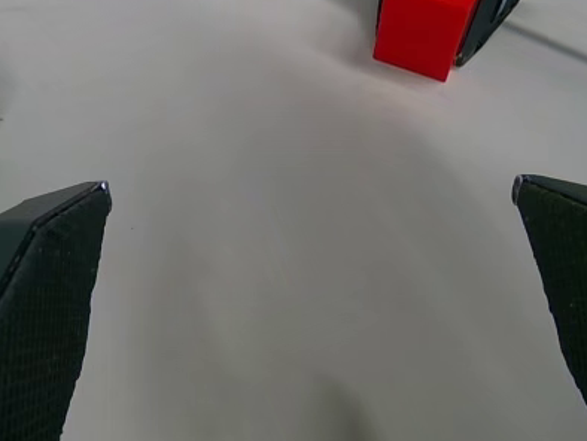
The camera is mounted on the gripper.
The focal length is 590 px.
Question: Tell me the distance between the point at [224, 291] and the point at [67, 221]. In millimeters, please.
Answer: Around 90 mm

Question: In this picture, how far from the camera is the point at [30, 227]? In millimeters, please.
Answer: Around 74 mm

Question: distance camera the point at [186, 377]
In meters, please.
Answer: Around 0.152 m

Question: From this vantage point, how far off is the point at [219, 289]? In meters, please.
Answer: Around 0.169 m

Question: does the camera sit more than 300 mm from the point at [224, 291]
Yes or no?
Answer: No

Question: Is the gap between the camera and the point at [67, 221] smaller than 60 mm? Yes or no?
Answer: No

